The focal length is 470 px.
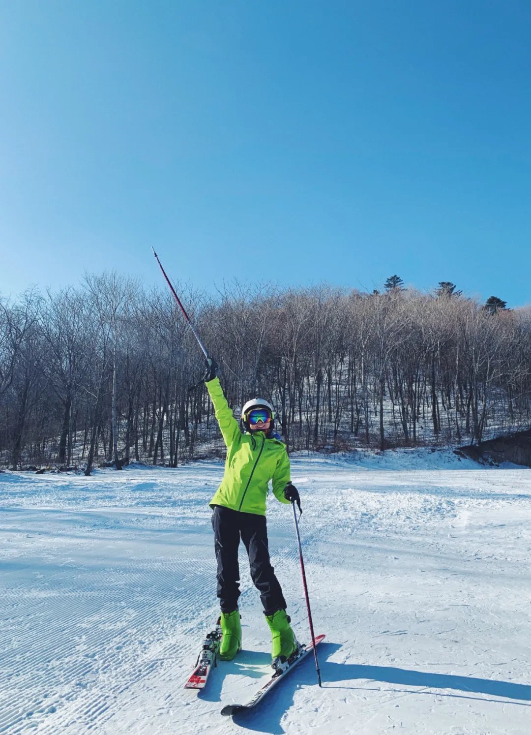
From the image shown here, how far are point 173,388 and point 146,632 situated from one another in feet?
84.4

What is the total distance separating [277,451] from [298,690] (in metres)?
1.63

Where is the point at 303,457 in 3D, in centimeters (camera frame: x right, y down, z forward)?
(215, 508, 2647)

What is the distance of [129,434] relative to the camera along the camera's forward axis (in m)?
31.0

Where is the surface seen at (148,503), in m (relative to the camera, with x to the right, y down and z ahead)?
(-2.64, 3.06, 10.58)

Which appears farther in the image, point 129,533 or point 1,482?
point 1,482

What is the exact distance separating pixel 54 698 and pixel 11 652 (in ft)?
2.53

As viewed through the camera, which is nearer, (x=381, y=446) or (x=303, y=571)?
(x=303, y=571)

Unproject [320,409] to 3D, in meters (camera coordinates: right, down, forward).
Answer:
(4.81, 3.62, 40.91)

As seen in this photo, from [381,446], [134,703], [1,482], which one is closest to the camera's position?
[134,703]

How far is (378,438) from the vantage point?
33.3 m

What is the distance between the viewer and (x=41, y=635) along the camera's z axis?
3.79m

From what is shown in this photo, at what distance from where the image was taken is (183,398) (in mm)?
28797

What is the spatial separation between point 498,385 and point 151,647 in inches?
1553

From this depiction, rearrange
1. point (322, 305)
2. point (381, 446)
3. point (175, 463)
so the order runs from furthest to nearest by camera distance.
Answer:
point (322, 305), point (381, 446), point (175, 463)

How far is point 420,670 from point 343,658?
1.78ft

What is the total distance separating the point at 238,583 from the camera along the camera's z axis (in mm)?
3701

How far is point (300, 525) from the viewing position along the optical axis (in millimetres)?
8453

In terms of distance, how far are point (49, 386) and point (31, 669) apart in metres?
34.6

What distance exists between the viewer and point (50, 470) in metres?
18.9

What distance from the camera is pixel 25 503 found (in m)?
10.3

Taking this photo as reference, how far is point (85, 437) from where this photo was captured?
32.9 metres

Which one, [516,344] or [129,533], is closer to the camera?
[129,533]
